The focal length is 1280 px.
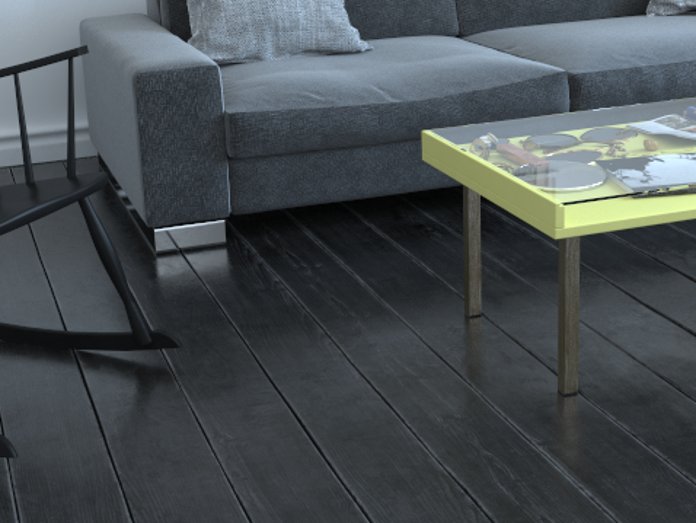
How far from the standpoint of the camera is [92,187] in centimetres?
246

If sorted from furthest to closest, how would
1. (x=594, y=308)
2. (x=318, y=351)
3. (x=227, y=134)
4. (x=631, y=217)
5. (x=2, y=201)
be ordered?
(x=227, y=134) > (x=594, y=308) > (x=318, y=351) > (x=2, y=201) > (x=631, y=217)

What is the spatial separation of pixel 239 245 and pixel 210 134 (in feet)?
1.01

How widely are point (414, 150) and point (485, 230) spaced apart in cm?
28

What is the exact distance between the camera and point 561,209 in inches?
86.9

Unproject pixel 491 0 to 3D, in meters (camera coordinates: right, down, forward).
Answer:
(0.46, -0.84, 4.12)

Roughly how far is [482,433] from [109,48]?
172 cm

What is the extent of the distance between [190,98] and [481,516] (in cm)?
151

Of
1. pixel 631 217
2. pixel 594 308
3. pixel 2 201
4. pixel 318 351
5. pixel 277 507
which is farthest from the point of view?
pixel 594 308

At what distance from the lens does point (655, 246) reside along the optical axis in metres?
3.19

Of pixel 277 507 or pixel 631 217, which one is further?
pixel 631 217

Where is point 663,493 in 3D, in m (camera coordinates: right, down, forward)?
(0.49, 0.36, 2.07)

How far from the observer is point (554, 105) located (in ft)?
11.4

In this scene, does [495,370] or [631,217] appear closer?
[631,217]

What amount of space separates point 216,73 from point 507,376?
1.15 metres

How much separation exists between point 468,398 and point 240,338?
0.55 meters

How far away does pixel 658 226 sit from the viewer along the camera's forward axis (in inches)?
131

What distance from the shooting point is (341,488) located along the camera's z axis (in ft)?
6.94

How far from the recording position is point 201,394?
2.47m

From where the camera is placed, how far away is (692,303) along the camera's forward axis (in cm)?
283

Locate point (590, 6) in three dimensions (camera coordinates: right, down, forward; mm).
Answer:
(795, -839, 4228)

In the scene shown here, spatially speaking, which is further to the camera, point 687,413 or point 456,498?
point 687,413

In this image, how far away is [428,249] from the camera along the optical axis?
10.6 feet
